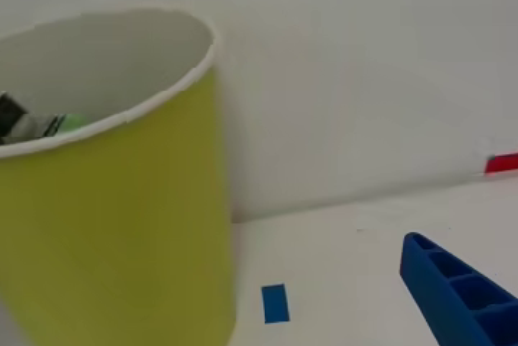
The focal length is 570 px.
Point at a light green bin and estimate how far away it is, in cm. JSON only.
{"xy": [123, 265], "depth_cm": 32.0}
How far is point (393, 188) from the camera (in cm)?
53.8
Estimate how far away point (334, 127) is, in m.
0.503
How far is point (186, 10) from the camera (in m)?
0.399
